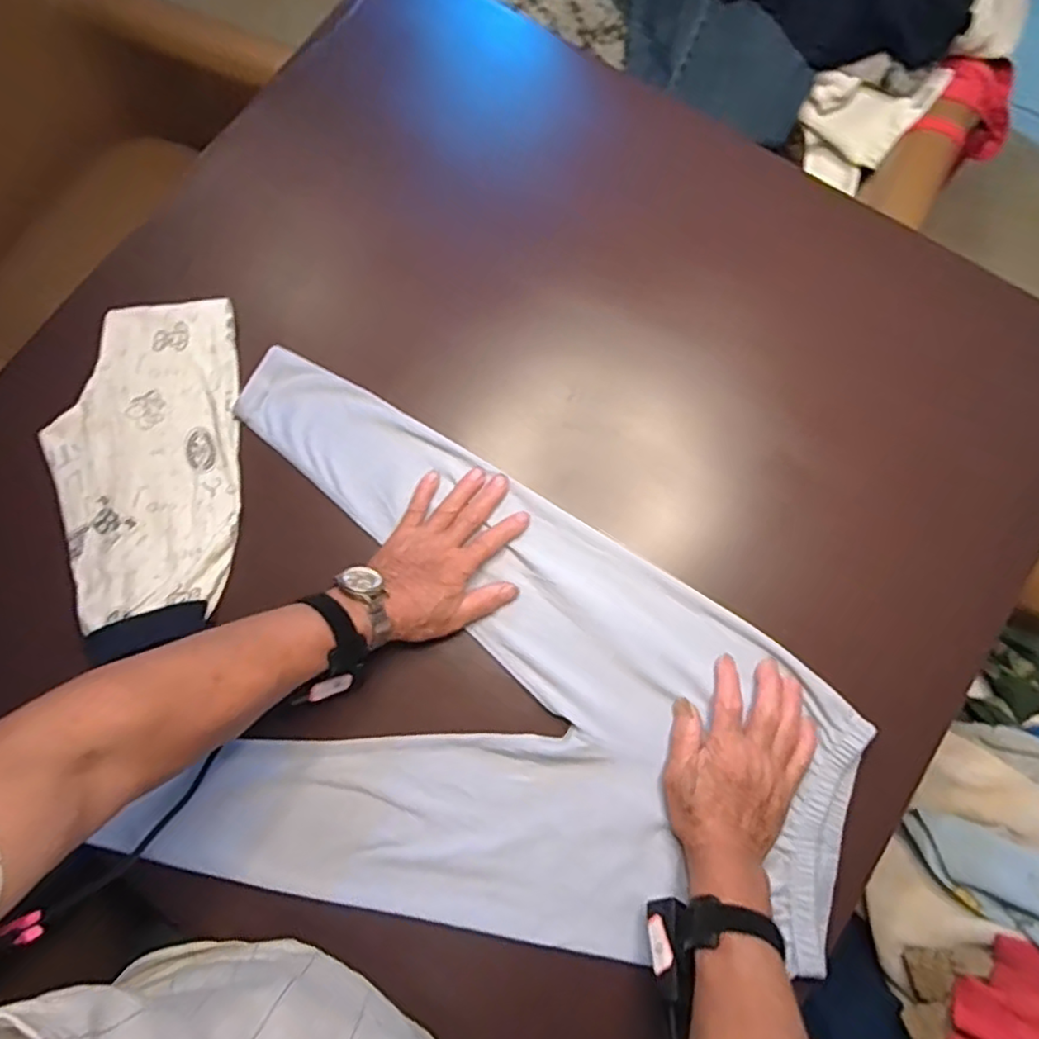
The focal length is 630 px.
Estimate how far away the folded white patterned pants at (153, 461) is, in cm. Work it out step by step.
Opposite edges: (132, 306), (164, 644)
Physical size ~ 33.1 cm
Size in pixels = sqrt((164 - 132)**2 + (644 - 306)**2) = 340 px
Depth = focal length * physical size / size in pixels = 630 * 33.1 / 340 = 61.3 cm
